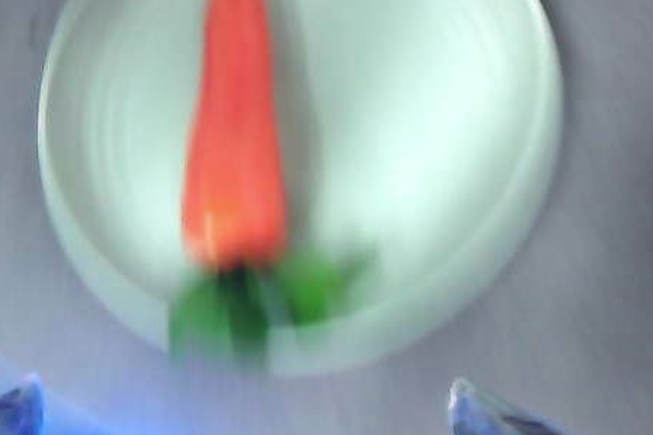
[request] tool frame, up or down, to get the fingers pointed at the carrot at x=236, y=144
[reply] Shift up.
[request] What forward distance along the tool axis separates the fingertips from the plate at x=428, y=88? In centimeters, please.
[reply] Around 15.2 cm to go.
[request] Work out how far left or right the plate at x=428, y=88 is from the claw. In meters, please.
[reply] 0.071 m right, roughly.
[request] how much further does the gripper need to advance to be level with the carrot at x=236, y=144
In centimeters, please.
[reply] 12.9 cm ahead.
